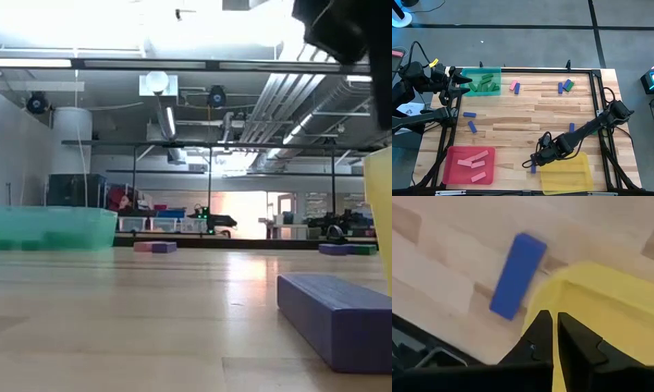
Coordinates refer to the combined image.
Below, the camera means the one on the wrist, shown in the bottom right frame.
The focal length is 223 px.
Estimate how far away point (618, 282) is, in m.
0.18
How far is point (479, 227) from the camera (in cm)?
19.6
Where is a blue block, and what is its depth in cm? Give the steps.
Position in the image: (517, 276)
Endpoints: (498, 313), (533, 237)
Apparent size = √((533 − 498)² + (313 − 237)²) = 84 px
Actual size ≈ 7.7 cm
Depth = focal length × actual size ÷ apparent size = 223 × 7.7 ÷ 84 = 20.4 cm
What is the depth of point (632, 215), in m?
0.16
